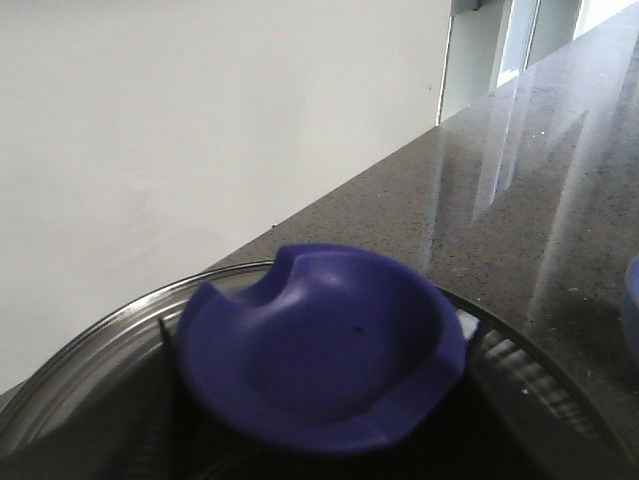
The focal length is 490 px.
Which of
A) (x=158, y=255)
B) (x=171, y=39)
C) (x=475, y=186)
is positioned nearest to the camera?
(x=171, y=39)

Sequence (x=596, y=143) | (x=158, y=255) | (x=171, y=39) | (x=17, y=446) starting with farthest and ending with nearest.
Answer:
(x=596, y=143) > (x=158, y=255) > (x=171, y=39) > (x=17, y=446)

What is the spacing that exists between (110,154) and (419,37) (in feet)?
1.368

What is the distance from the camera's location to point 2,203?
0.294m

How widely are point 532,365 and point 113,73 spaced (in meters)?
0.294

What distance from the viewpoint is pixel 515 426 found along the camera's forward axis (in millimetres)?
88

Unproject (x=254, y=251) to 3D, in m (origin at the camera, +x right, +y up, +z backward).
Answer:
(-0.062, -0.030, -0.463)

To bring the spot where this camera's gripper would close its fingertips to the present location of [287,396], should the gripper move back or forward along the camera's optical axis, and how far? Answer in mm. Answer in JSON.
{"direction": "back", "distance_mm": 20}

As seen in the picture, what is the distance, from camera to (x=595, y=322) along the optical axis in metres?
0.383

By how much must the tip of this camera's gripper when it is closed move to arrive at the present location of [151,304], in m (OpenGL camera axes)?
(-0.057, 0.004, -0.053)

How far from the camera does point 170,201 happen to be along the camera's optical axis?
1.265ft

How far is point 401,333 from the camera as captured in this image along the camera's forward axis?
10.8 cm

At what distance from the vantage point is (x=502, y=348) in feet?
0.555

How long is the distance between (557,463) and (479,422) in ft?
0.088

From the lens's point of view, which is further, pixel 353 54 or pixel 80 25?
pixel 353 54

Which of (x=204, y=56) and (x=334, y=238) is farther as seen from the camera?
(x=334, y=238)

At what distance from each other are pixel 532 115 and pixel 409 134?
0.223m

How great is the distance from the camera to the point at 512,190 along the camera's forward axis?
0.565 meters

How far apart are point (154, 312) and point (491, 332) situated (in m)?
0.118

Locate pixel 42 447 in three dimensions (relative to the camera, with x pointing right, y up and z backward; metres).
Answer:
(-0.036, -0.029, -0.064)

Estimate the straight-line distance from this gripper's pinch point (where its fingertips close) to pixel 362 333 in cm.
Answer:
1.5

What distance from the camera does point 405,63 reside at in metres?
0.600

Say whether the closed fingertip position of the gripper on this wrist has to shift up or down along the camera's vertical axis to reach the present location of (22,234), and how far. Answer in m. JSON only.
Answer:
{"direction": "up", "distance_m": 0.024}

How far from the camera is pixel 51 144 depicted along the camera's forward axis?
0.999 feet

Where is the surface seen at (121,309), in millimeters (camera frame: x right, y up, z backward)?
(-66, -30, -164)

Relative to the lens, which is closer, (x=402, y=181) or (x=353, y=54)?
(x=353, y=54)

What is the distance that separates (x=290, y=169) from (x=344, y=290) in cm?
38.2
